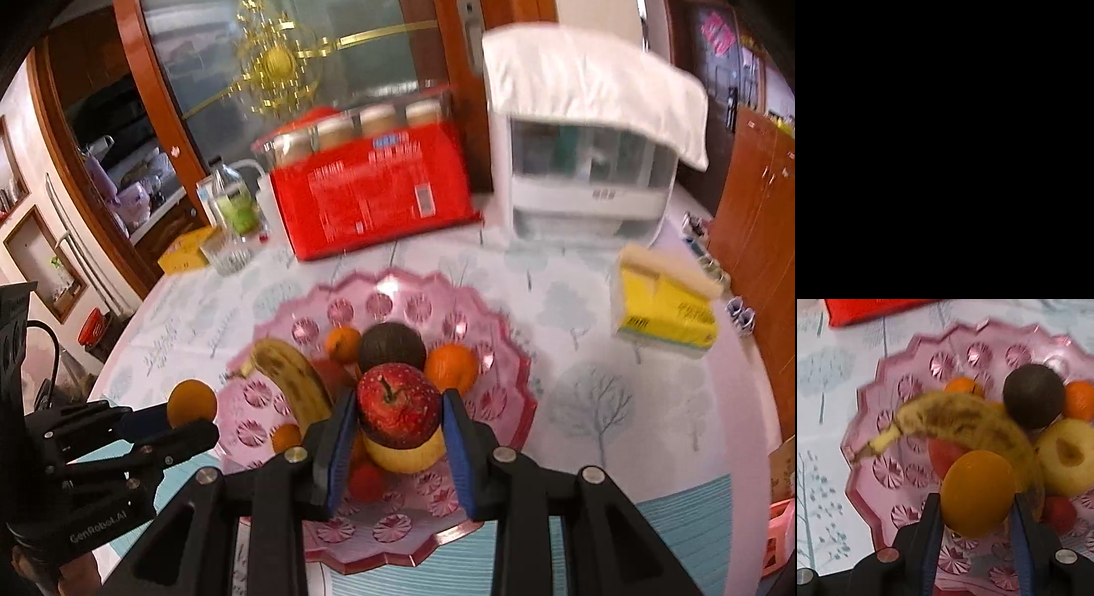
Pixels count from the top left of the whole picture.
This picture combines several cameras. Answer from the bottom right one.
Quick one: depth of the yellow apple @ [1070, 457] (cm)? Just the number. 22.7
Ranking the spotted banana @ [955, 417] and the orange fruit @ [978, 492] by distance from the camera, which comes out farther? spotted banana
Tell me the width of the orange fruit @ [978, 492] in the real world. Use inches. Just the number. 1.1
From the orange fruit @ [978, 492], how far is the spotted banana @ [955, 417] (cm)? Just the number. 8.4
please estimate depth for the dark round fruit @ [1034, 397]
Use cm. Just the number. 23.2
